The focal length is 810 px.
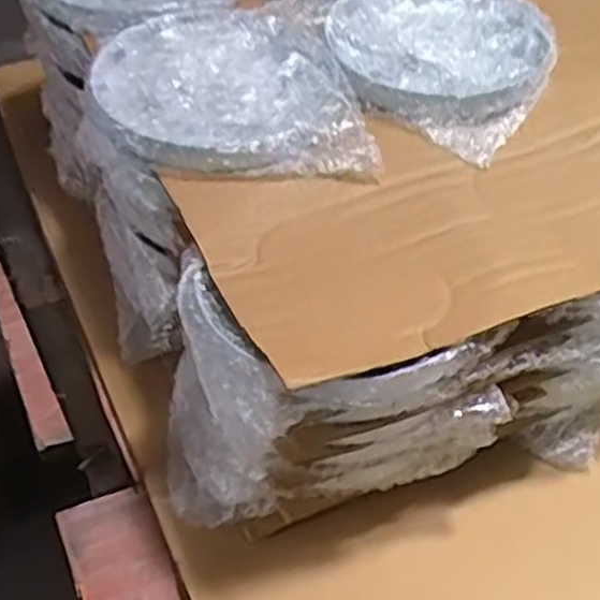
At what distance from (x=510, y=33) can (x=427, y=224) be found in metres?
0.171

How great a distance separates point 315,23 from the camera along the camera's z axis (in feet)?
1.679

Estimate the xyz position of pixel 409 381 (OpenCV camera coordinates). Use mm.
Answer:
(48, 36, 351)

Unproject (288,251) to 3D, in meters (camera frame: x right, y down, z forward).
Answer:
(-0.005, -0.023, 0.406)

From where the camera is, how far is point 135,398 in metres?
0.518

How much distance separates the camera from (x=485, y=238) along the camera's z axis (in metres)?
0.411

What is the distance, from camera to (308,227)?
16.46 inches

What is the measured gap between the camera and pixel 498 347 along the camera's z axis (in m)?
0.372

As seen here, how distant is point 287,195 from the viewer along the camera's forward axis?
432mm

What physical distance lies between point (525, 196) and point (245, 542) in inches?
9.44

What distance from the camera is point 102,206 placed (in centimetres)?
54.8

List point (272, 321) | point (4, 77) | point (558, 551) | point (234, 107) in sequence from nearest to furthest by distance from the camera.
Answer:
1. point (272, 321)
2. point (558, 551)
3. point (234, 107)
4. point (4, 77)

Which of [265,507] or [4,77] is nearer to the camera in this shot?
[265,507]

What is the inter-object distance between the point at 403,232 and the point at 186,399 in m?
0.149

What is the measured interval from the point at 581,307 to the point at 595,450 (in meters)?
0.127

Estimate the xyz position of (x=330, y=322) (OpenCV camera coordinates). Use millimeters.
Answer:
(14, 11, 370)

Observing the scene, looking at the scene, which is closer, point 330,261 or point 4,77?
point 330,261

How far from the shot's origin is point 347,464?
0.397m

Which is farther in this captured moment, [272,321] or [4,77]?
[4,77]

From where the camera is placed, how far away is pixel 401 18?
52.7 centimetres

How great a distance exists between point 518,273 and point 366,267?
7.4cm

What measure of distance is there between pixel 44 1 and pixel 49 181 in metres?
0.140

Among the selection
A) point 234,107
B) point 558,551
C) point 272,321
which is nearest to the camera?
point 272,321
